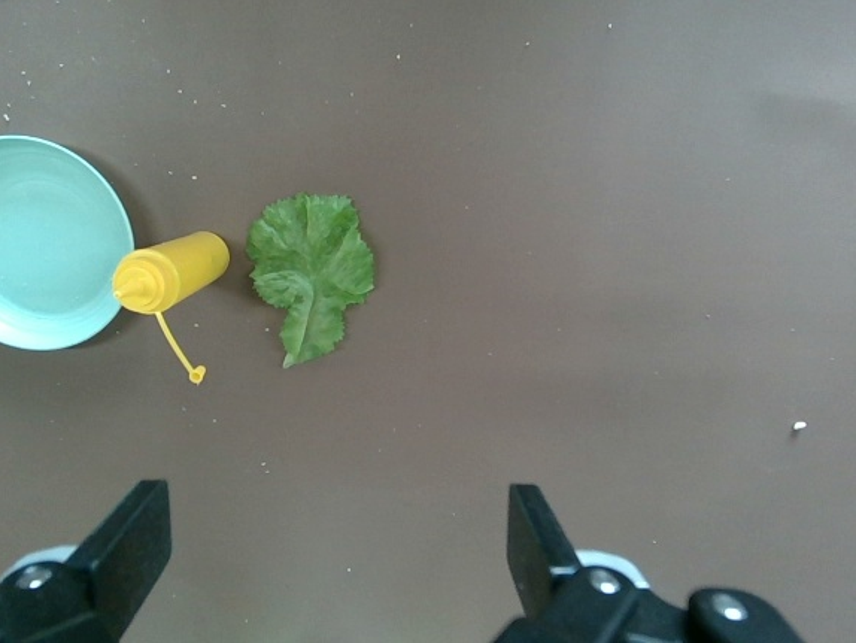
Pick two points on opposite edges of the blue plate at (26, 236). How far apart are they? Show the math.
Real size ≈ 19.4 cm
Opposite edges: (1, 340), (46, 142)
Size in the image = √((46 - 1)² + (340 - 142)²) = 203 px
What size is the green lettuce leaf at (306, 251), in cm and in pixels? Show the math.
Real size ≈ 14.4 cm
Opposite edges: (288, 199), (338, 343)
Size in the image = √((338 - 288)² + (343 - 199)²) = 152 px
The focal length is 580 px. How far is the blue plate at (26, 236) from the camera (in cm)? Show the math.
Depth = focal length · real size / size in the image = 580 · 19.4 / 203 = 55.4 cm
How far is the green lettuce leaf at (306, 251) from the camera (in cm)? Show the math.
Depth = focal length · real size / size in the image = 580 · 14.4 / 152 = 54.9 cm
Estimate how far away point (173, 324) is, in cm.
56.6
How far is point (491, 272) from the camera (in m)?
0.550
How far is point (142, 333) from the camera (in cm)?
56.8
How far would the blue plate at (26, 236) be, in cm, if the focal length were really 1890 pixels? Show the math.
Depth = focal length · real size / size in the image = 1890 · 19.4 / 203 = 180.6 cm
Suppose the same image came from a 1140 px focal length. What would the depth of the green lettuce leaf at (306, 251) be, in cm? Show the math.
Depth = focal length · real size / size in the image = 1140 · 14.4 / 152 = 108.0 cm
